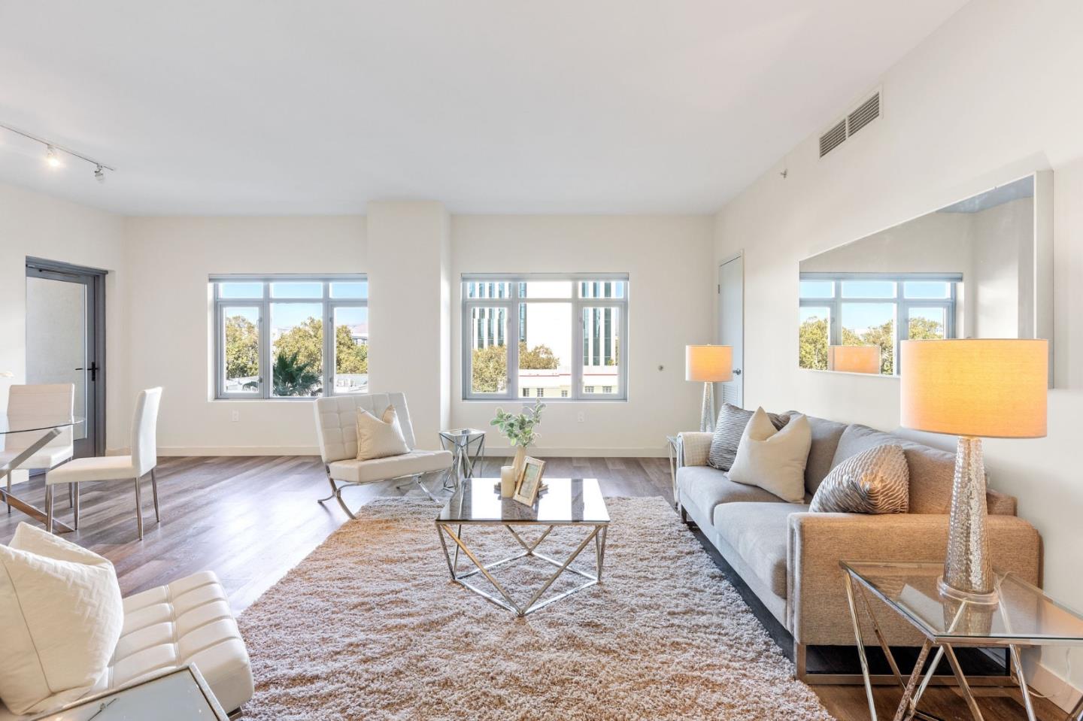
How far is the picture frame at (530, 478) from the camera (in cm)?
282.2
